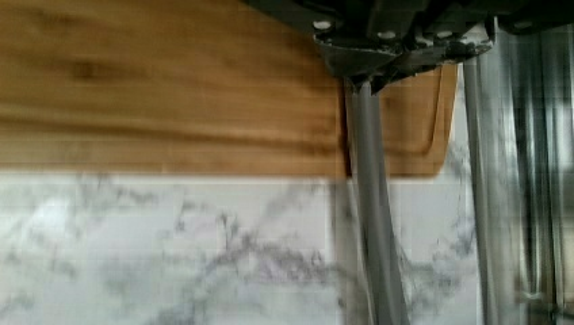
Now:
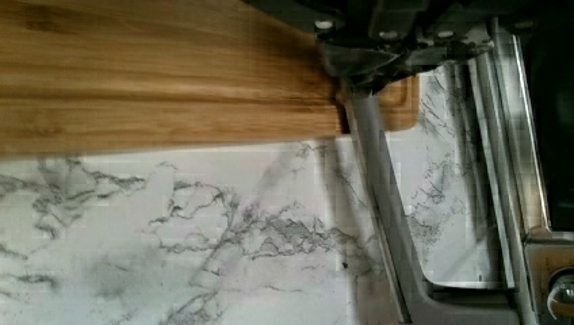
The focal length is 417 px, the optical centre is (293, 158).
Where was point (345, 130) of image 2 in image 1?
[349, 173]
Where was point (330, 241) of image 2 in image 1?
[327, 274]
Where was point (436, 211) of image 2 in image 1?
[459, 265]
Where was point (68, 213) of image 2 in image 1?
[92, 217]
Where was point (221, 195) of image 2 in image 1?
[224, 217]
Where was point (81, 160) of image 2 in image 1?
[109, 178]
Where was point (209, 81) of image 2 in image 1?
[219, 125]
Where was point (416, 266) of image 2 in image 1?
[398, 314]
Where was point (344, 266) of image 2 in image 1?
[340, 303]
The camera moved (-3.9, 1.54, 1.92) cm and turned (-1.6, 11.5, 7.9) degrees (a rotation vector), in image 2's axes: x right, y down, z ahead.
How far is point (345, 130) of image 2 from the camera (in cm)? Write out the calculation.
In image 1: (349, 173)
Lens distortion: small
Corrected for the turn = (349, 173) rotated by (1.6, -11.5, -7.9) degrees = (266, 159)
Disparity in x = 266 - 345 = -79 px
Pixels from centre = 266 - 293 = -27 px
Depth = (focal length * move right - pixels from centre * move ahead) / disparity = (417 * (-3.9) - (-27) * 1.92) / (-79) = (-1626.3 - (-51.84)) / (-79) = -1574.46 / (-79) = 19.9 cm
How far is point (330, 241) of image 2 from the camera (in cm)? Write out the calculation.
In image 1: (327, 274)
Lens distortion: small
Corrected for the turn = (327, 274) rotated by (1.6, -11.5, -7.9) degrees = (258, 262)
Disparity in x = 258 - 330 = -72 px
Pixels from centre = 258 - 293 = -35 px
Depth = (focal length * move right - pixels from centre * move ahead) / disparity = (417 * (-3.9) - (-35) * 1.92) / (-72) = (-1626.3 - (-67.2)) / (-72) = -1559.1 / (-72) = 21.7 cm
